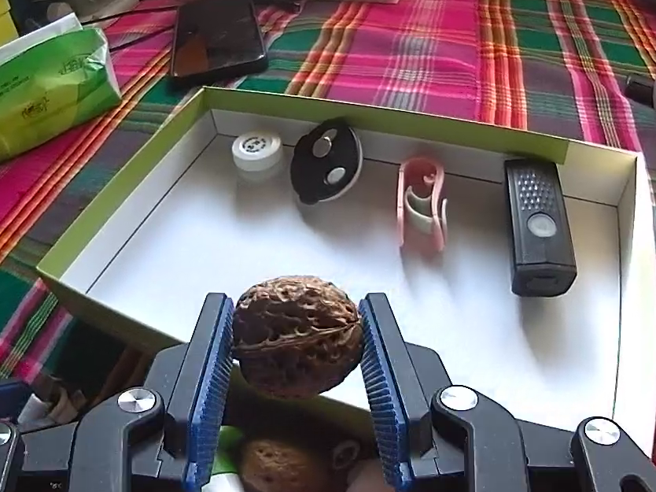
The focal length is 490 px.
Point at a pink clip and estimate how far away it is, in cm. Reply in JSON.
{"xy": [422, 206], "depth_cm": 21.6}
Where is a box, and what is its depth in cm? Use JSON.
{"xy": [178, 227], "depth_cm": 24.6}
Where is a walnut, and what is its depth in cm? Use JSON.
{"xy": [296, 327], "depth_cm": 10.2}
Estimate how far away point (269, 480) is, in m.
0.128
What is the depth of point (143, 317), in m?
0.207
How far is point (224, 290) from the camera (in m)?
0.213
